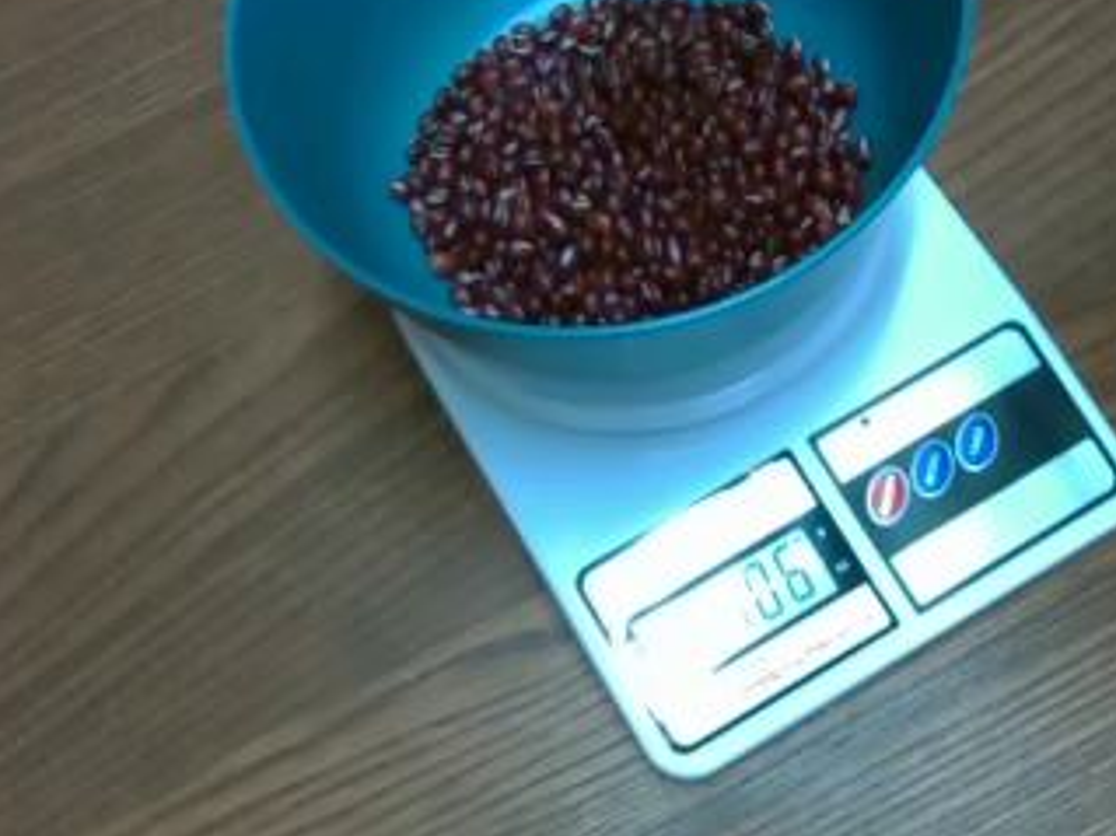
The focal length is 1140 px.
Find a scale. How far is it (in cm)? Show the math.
Location: (778, 522)
Edges: (536, 560), (1009, 280)
Span in the image = √((1009 - 536)² + (560 - 280)²) = 550 px
Physical span ≈ 15.2 cm
Distance from the camera = focal length × physical span / span in the image = 1140 × 15.2 / 550 = 31.5 cm
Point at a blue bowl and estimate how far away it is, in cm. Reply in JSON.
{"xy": [358, 19], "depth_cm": 29.0}
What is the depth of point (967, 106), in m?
0.357
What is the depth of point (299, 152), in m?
0.268
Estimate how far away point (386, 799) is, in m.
0.313
